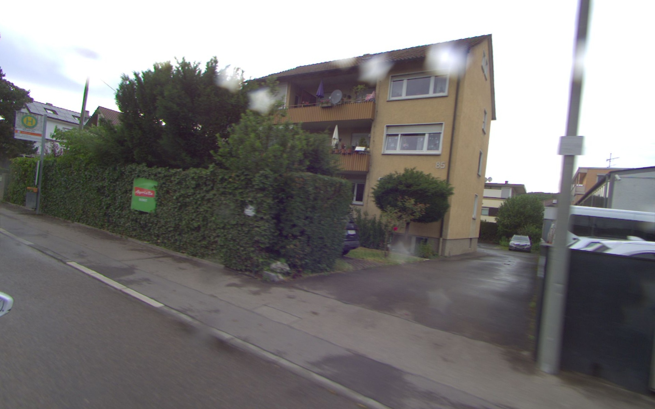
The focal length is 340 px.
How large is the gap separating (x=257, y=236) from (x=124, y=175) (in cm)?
579

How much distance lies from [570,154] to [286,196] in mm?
4636

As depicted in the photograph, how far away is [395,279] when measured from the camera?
799cm

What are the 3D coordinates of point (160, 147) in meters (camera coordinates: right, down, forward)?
(-4.46, -1.70, 8.94)

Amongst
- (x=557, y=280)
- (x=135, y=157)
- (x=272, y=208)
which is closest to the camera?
(x=557, y=280)

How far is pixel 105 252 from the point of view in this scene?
7.20 meters

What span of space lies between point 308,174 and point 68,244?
5.78 meters

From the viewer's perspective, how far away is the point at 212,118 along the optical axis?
26.6 feet

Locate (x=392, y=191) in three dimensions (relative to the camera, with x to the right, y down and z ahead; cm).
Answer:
(272, -92, 1448)

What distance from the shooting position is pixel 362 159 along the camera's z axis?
1821 cm

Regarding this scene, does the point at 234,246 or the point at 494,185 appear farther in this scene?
the point at 494,185

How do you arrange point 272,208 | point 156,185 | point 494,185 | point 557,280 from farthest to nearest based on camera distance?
point 494,185, point 156,185, point 272,208, point 557,280

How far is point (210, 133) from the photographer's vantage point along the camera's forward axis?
26.9ft

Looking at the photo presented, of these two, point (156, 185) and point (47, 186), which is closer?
point (156, 185)

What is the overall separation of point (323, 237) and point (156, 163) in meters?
5.32

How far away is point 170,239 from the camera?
8029 mm

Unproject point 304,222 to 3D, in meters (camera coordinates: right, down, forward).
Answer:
(-0.48, 0.17, 6.73)

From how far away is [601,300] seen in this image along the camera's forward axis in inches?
140

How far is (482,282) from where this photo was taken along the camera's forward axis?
31.0 ft

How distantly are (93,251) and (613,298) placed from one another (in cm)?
884

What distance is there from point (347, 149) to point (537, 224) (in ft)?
102

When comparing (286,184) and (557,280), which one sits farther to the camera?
(286,184)

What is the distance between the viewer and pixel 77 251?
715 centimetres
